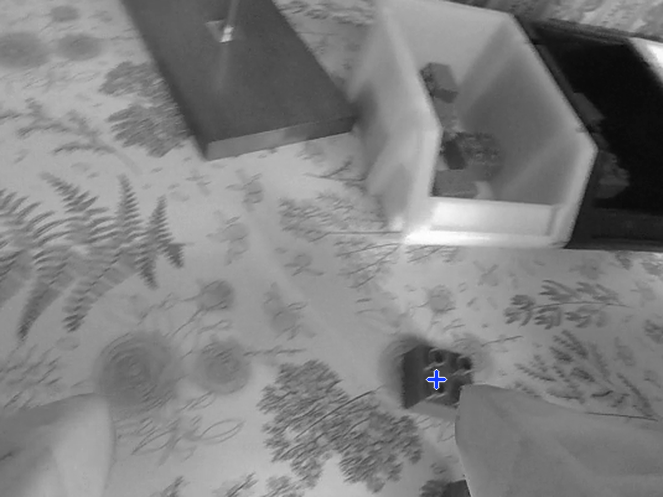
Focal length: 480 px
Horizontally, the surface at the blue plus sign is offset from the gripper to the right.
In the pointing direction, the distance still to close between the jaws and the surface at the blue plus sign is 11.9 centimeters.
